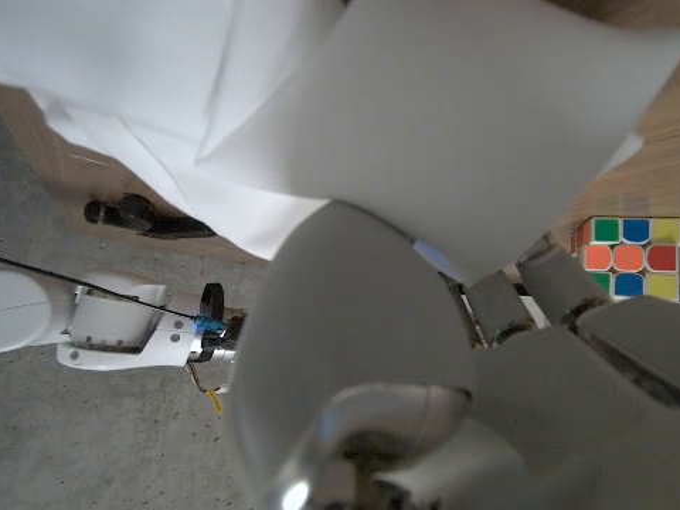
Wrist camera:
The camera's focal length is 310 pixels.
What distance separates the point at (197, 250) from the camera?
Answer:
69.4 centimetres
i need the depth for the point at (148, 393)
Answer:
73.5 centimetres
What distance separates the point at (145, 471) from the camera?
Answer:
72.2 centimetres
Is the camera closer to the point at (622, 259) than to the point at (224, 248)? Yes or no?
Answer:
yes
Please report the distance between the lens and the point at (173, 383).
Answer:
76.1 centimetres
Distance of the point at (223, 240) from the lens?
Answer:
53.1 centimetres
Can you measure the point at (197, 250) to the point at (224, 248)?
Answer:
10.2 centimetres
